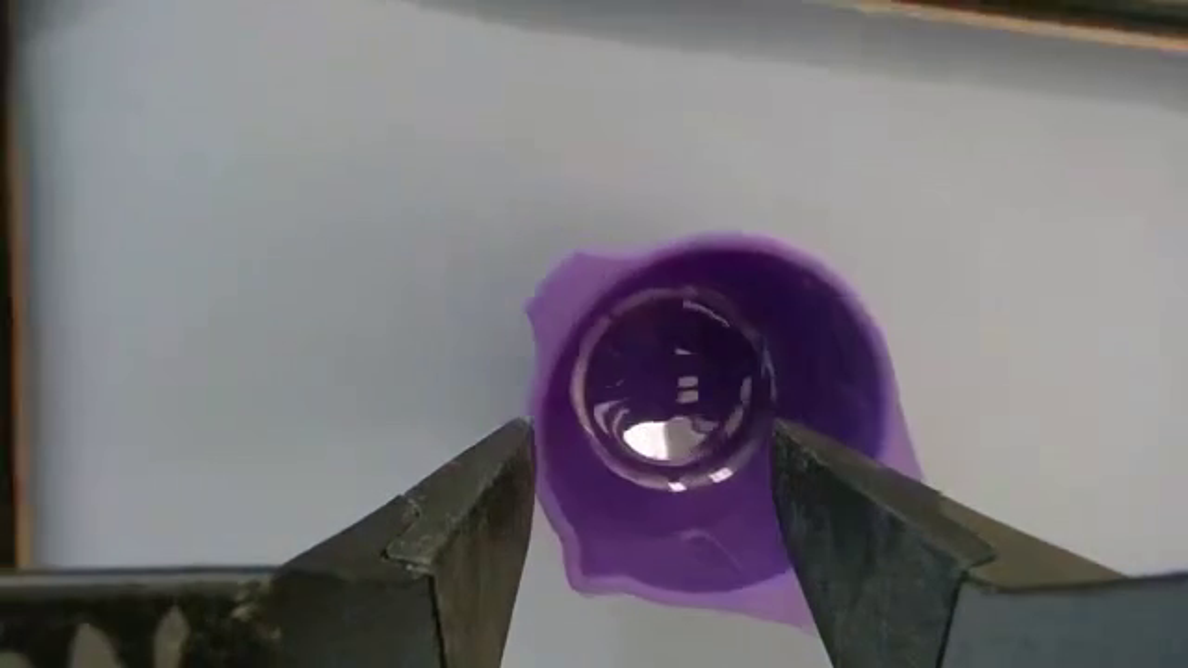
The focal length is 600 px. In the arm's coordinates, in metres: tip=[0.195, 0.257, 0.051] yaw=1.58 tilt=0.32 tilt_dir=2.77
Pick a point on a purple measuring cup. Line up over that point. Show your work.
Purple measuring cup: at (715, 398)
Spot straight below the gripper: (617, 405)
Gap right in the image ≈ 0.026 m
Gap up in the image ≈ 0.002 m
Image right, in the arm's axes = (cos(yaw), sin(yaw)) = (cos(1.58), sin(1.58)) = (-0.009, 1.000)
Image up, in the arm's axes = (-sin(yaw), cos(yaw)) = (-1.000, -0.009)
Move = gap right · image right + gap up · image up = 0.026 · (-0.009, 1.000) + 0.002 · (-1.000, -0.009) = (-0.002, 0.026) m
New position = tip + move = (0.195, 0.257) + (-0.002, 0.026) = (0.193, 0.283) m
Length of the move = √((-0.002)² + 0.026²) = 0.026 m
Lined up already (within 0.02 m)? 0.026 ≥ 0.02, so no
